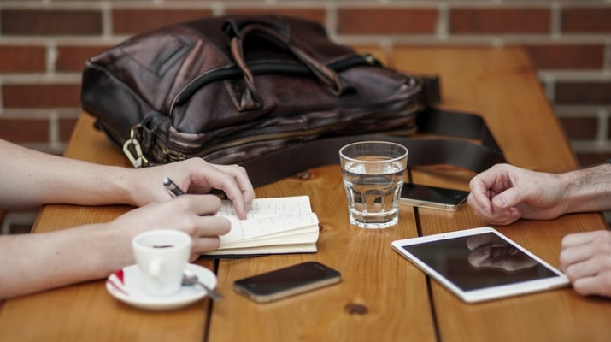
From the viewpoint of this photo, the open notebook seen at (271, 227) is 62.4 in away.
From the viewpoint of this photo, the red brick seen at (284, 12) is 103.8 in away.
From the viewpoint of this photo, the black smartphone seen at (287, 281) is 58.4 in away.
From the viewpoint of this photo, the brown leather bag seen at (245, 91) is 72.2 in away.
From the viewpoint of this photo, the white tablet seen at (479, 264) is 59.8 in away.
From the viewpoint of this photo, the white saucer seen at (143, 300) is 55.6 in away.
